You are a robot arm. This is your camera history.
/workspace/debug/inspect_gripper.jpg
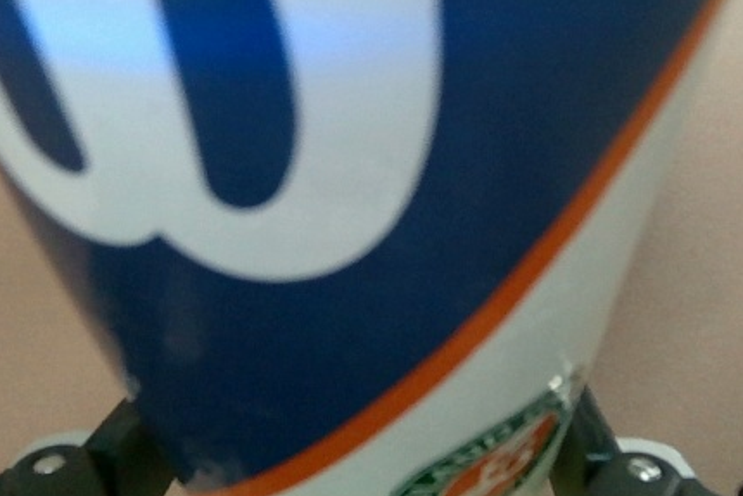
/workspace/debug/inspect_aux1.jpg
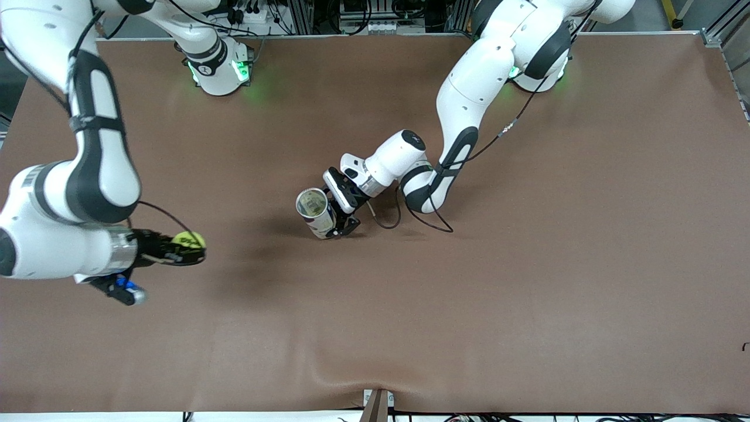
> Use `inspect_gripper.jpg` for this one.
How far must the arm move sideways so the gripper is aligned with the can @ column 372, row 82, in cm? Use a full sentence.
In the left-right direction, the can @ column 372, row 82 is displaced from the claw by 0.6 cm to the right.
